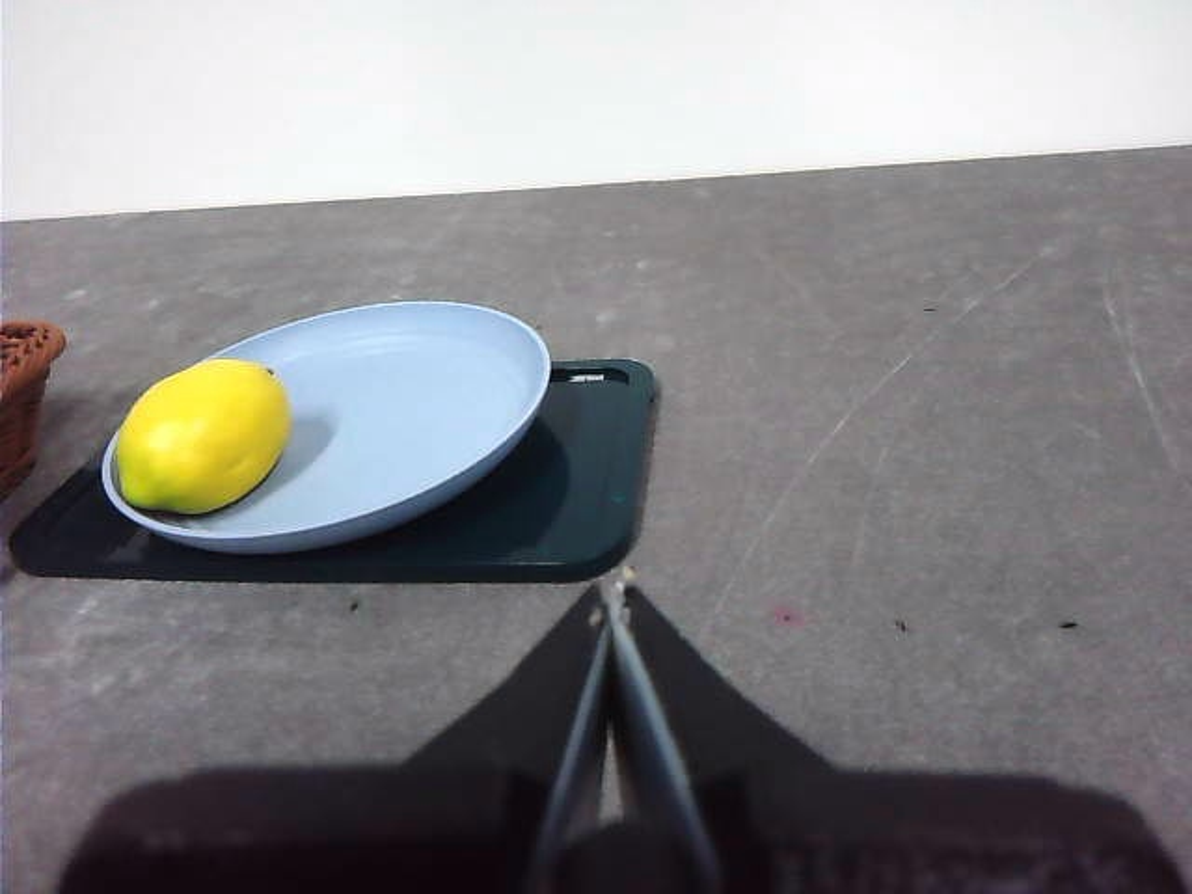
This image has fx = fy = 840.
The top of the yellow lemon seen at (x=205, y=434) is six centimetres above the table.
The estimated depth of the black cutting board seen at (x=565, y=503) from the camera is thirty-five centimetres.
